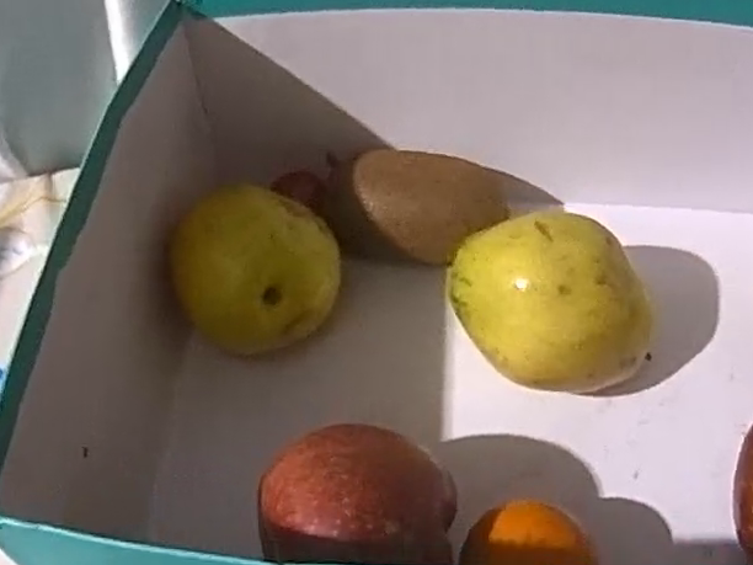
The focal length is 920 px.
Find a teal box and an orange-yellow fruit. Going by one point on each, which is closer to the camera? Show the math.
Teal box: at (729, 133), depth ≈ 32.9 cm
Orange-yellow fruit: at (523, 533), depth ≈ 25.8 cm
Compare the depths: 25.8 < 32.9
Answer: orange-yellow fruit
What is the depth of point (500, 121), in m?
0.342
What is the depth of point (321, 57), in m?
0.326
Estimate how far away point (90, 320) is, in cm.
26.7
